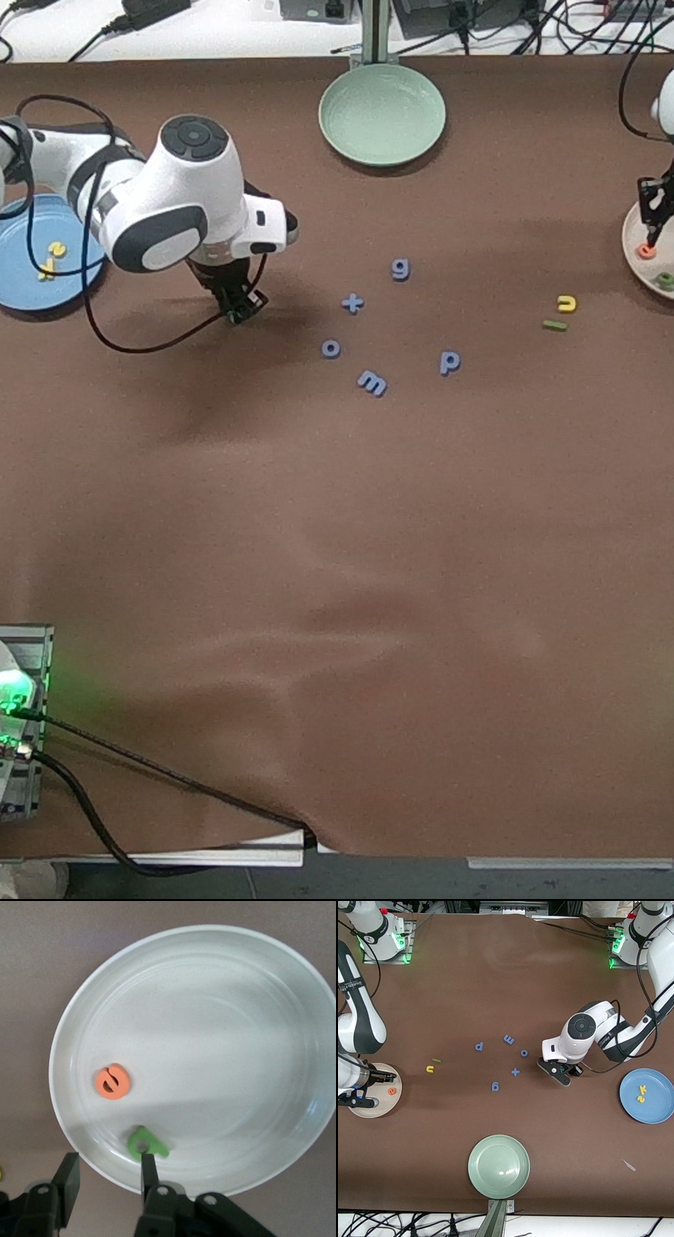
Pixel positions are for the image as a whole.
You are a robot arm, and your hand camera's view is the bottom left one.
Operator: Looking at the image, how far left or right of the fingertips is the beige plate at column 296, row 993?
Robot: My estimate is 117 mm right.
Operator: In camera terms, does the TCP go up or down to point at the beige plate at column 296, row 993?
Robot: Up, in the camera frame.
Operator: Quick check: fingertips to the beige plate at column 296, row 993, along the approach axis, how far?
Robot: The beige plate at column 296, row 993 is 18 mm ahead.
